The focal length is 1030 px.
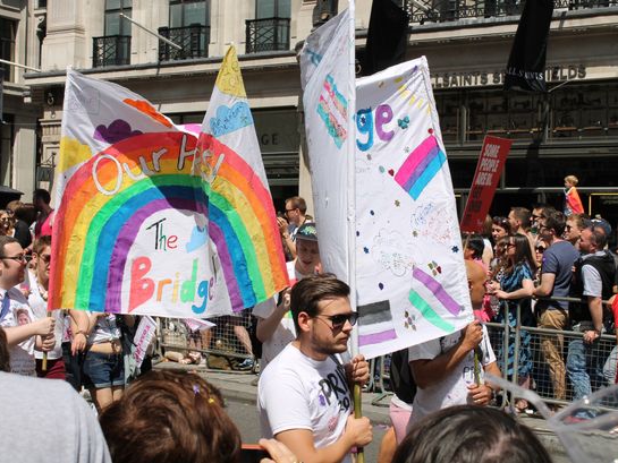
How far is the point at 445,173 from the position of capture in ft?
17.6

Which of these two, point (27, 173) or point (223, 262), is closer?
point (223, 262)

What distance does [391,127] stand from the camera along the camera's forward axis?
5.35 metres

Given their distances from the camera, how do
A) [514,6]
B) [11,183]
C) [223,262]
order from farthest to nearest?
[11,183]
[514,6]
[223,262]

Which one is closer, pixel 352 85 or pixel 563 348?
pixel 352 85

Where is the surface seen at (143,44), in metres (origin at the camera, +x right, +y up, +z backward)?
(-4.61, 5.21, -28.68)

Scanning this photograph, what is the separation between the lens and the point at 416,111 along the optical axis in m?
5.39

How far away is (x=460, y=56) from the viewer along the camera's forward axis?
21.7m

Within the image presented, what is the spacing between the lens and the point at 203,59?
26.9 meters

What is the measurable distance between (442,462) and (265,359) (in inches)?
176

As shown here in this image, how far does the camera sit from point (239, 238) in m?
5.61

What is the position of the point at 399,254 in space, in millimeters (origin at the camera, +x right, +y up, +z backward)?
(462, -116, -5252)

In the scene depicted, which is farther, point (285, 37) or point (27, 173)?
point (27, 173)

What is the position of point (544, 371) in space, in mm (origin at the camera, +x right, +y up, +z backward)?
(2247, -1340, -9822)

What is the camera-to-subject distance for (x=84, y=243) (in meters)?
5.86

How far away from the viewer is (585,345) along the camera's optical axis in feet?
30.9

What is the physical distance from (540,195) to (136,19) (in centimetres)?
1350

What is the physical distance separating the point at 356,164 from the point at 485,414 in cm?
327

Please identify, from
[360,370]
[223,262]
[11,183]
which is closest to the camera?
[360,370]

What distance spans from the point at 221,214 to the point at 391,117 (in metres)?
1.09

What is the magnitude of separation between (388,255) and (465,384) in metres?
0.79

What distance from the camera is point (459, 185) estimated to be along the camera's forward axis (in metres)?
22.1

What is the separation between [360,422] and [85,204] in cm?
238
